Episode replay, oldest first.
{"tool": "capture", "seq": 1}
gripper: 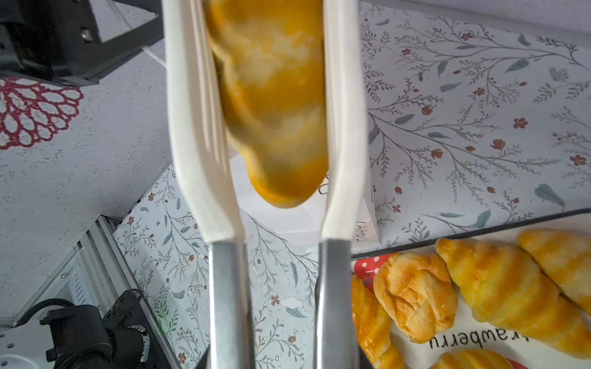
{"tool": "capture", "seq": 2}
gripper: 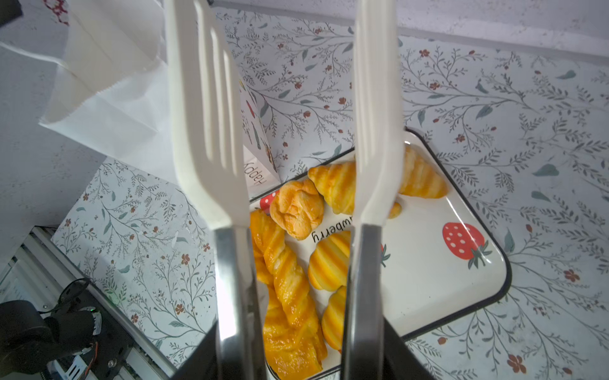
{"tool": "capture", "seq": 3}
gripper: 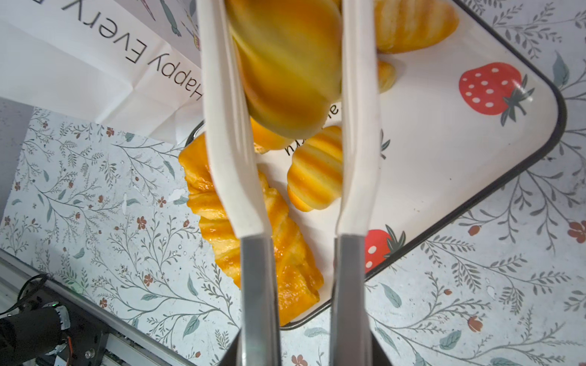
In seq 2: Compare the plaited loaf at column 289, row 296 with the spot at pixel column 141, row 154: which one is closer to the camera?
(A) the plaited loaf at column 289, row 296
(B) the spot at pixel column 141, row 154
(B) the spot at pixel column 141, row 154
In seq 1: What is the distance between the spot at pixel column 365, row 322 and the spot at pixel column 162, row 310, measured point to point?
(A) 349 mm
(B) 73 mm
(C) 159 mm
(A) 349 mm
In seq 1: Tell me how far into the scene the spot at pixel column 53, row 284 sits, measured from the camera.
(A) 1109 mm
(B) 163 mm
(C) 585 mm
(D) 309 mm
(C) 585 mm
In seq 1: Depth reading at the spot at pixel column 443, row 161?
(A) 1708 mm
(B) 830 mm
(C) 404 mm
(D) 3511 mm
(C) 404 mm
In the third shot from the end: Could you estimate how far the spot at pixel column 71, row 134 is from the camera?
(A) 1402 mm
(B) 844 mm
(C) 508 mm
(C) 508 mm
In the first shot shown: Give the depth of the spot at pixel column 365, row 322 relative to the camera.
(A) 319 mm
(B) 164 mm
(A) 319 mm
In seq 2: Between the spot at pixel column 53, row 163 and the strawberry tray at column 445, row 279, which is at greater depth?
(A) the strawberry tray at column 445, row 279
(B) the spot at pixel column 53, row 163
(B) the spot at pixel column 53, row 163
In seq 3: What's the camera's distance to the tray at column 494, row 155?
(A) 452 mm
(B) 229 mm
(B) 229 mm
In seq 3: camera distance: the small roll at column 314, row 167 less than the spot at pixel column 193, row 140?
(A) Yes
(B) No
(A) Yes
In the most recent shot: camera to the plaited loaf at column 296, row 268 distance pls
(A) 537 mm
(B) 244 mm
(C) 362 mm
(B) 244 mm
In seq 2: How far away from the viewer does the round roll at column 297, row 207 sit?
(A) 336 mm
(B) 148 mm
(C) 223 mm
(A) 336 mm
